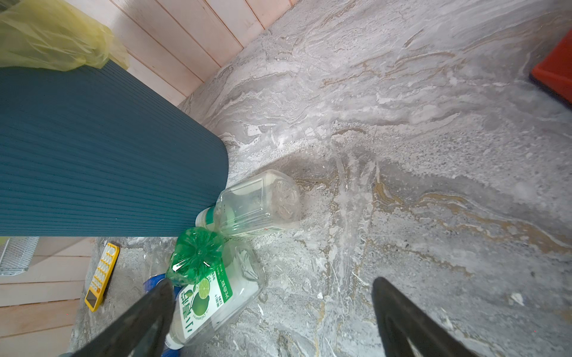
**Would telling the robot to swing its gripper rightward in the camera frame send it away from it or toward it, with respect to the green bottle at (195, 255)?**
Away from it

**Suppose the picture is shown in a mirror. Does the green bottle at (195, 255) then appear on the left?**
No

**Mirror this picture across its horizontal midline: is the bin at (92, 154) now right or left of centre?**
Left

